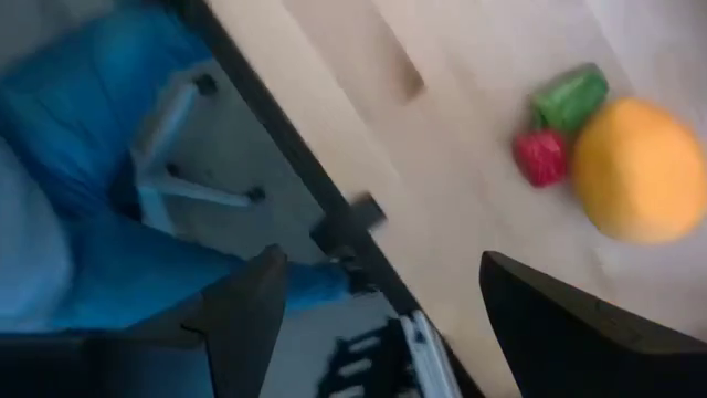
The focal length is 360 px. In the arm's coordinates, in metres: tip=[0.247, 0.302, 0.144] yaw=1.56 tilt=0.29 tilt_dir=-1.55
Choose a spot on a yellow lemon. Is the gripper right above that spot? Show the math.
Yellow lemon: pixel (639, 177)
Going straight down, the gripper lands at: (433, 153)
Offset right in the image: about 0.096 m
Offset up in the image: about 0.008 m, ignoring height (the point only appears below the landing spot because of the viewpoint)
Image right, in the arm's axes = (cos(yaw), sin(yaw)) = (cos(1.56), sin(1.56)) = (0.011, 1.000)
Image up, in the arm's axes = (-sin(yaw), cos(yaw)) = (-1.000, 0.011)
Move = offset right * image right + offset up * image up = 0.096 * (0.011, 1.000) + 0.008 * (-1.000, 0.011) = (-0.007, 0.096) m
Target = tip + move = (0.247, 0.302) + (-0.007, 0.096) = (0.240, 0.398) m
Distance to move = sqrt((-0.007)^2 + 0.096^2) = 0.096 m
Lined up (within 0.02 m)? 0.096 >= 0.02, so no
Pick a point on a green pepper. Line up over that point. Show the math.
Green pepper: pixel (568, 101)
Going straight down, the gripper lands at: (433, 153)
Offset right in the image: about 0.070 m
Offset up in the image: about 0.038 m
Image right, in the arm's axes = (cos(yaw), sin(yaw)) = (cos(1.56), sin(1.56)) = (0.011, 1.000)
Image up, in the arm's axes = (-sin(yaw), cos(yaw)) = (-1.000, 0.011)
Move = offset right * image right + offset up * image up = 0.070 * (0.011, 1.000) + 0.038 * (-1.000, 0.011) = (-0.037, 0.070) m
Target = tip + move = (0.247, 0.302) + (-0.037, 0.070) = (0.210, 0.372) m
Distance to move = sqrt((-0.037)^2 + 0.070^2) = 0.079 m
Lined up before the move (within 0.02 m)? 0.079 >= 0.02, so no
